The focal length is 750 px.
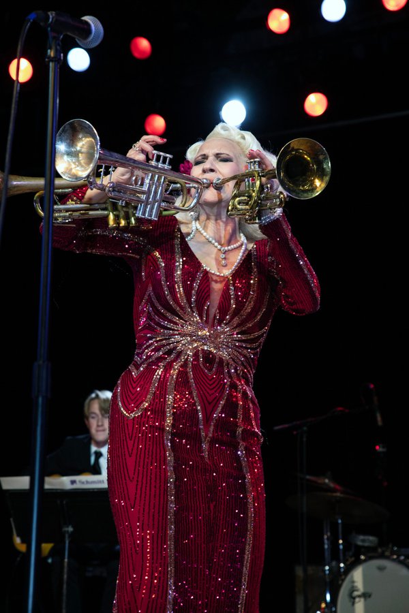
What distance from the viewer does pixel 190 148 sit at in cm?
335

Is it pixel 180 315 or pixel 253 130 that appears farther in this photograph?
pixel 253 130

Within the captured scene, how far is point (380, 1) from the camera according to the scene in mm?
5180

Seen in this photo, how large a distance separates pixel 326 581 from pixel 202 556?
354cm

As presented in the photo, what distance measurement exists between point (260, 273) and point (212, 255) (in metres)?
0.20

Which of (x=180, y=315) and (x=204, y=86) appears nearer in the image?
(x=180, y=315)

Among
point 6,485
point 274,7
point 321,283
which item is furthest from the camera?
point 321,283

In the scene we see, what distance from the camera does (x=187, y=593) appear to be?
240cm

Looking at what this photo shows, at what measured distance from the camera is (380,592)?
18.2ft

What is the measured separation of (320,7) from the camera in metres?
5.42

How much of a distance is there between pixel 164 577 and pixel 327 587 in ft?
11.9

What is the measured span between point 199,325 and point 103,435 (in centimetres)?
337

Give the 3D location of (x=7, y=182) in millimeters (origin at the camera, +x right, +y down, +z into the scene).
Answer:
(-542, -342, 2072)

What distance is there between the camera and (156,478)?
96.8 inches

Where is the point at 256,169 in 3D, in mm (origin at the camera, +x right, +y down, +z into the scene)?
(195, -514, 2824)

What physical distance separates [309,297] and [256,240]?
0.33 meters

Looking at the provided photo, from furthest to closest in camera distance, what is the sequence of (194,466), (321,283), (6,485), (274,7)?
(321,283) → (274,7) → (6,485) → (194,466)

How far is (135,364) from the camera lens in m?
2.68

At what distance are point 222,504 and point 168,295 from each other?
756 mm

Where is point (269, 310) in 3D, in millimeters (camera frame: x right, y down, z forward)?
(251, 17, 2908)

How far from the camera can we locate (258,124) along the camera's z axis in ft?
19.1

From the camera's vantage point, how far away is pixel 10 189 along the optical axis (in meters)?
2.93
